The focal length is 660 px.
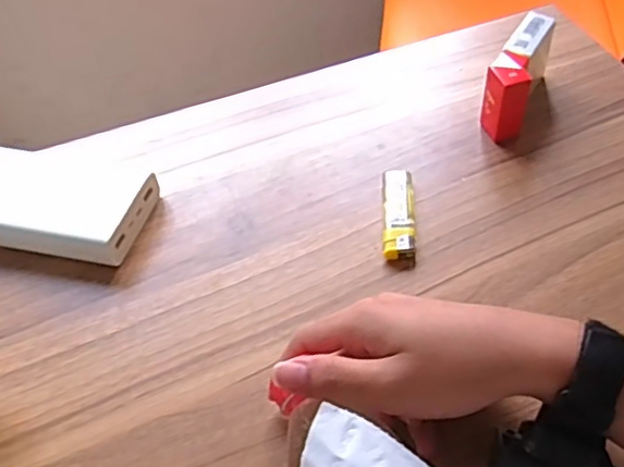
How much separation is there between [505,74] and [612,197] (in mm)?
121

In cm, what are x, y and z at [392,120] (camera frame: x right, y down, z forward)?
(6.9, -9.4, 53.3)

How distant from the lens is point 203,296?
1.450 feet

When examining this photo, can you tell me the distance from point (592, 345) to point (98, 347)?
11.49 inches

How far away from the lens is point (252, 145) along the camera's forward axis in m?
0.525

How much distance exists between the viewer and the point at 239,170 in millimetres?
513

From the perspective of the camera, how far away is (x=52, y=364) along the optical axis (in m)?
0.422

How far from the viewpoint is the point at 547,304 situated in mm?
413

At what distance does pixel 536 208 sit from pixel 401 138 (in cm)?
12.2

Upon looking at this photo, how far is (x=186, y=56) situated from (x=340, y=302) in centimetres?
118.6

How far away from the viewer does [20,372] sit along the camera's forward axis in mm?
420

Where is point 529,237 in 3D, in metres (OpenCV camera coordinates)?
(0.155, 0.003, 0.446)

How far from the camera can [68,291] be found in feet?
1.500

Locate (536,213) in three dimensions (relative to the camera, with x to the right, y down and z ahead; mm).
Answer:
(165, -15, 459)

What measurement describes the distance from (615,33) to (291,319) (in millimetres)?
1016

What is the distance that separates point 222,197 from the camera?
498 millimetres

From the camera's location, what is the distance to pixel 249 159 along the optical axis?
0.519 m

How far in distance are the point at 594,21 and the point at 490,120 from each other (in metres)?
0.845
